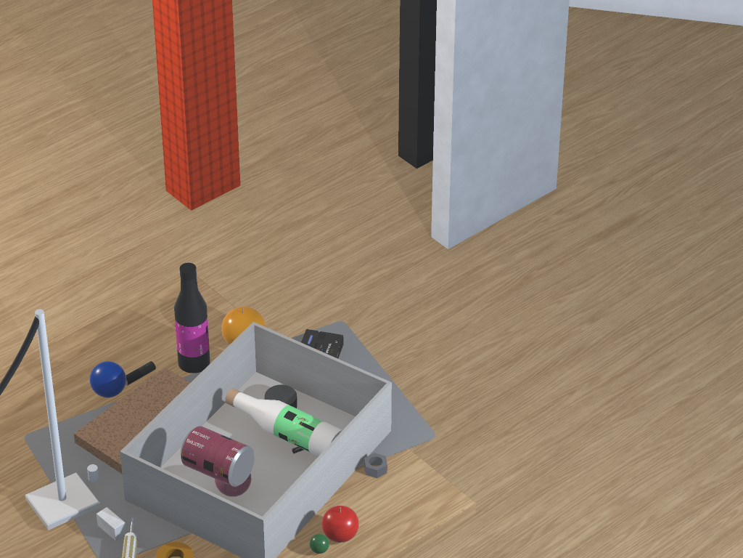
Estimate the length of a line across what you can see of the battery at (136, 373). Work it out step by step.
True size ≈ 6.1 cm
Opposite edges: (126, 380), (154, 364)
Apparent size = √((154 - 126)² + (380 - 364)²) = 32 px
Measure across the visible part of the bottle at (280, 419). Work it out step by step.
True size ≈ 5.8 cm
Opposite edges: (274, 434), (287, 405)
Apparent size = √((287 - 274)² + (434 - 405)²) = 32 px
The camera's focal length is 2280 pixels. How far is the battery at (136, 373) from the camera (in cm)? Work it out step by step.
Depth = focal length × true size / apparent size = 2280 × 6.1 / 32 = 434.6 cm
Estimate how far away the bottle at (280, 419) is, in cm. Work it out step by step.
Depth = focal length × true size / apparent size = 2280 × 5.8 / 32 = 413.2 cm
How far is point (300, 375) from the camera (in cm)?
418.1
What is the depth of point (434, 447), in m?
4.969
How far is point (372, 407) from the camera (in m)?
4.023
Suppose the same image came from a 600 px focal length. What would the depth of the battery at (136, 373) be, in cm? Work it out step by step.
Depth = focal length × true size / apparent size = 600 × 6.1 / 32 = 114.4 cm
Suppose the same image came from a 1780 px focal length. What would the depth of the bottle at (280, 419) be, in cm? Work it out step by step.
Depth = focal length × true size / apparent size = 1780 × 5.8 / 32 = 322.6 cm
